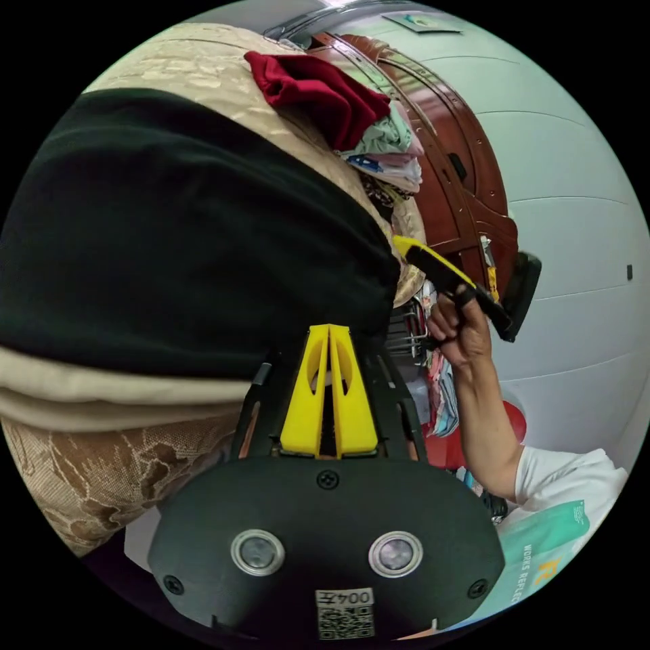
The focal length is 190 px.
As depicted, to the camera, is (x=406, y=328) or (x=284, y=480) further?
(x=406, y=328)

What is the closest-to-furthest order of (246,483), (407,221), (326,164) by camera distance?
(246,483)
(326,164)
(407,221)

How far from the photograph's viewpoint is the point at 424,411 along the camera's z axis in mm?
1040

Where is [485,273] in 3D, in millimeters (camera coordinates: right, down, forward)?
(802, -293, 739)

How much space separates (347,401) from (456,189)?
3.619ft

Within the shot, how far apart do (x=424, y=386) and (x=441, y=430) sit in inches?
12.87

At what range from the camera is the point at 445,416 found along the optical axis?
92.9 centimetres

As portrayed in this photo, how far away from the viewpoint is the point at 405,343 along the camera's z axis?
0.869 m

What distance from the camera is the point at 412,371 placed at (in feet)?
3.449

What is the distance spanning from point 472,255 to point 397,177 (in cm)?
56.4

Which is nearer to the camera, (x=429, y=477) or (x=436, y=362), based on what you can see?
(x=429, y=477)

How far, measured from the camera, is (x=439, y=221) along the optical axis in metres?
0.723

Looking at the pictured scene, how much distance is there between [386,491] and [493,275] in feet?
3.713

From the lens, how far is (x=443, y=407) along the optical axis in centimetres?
90.6

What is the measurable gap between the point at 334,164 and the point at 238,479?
22.39 inches

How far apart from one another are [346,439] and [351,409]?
0.043 feet

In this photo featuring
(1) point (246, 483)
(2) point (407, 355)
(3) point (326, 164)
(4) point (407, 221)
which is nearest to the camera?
(1) point (246, 483)

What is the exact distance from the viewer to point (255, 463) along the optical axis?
0.048m

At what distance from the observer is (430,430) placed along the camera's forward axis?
107.2 centimetres

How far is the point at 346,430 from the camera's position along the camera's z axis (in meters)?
0.066

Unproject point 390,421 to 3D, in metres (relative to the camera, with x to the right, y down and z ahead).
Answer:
(0.025, 0.035, 0.068)

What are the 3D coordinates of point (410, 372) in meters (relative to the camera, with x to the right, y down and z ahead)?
(0.497, 0.245, 1.057)

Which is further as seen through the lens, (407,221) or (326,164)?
(407,221)
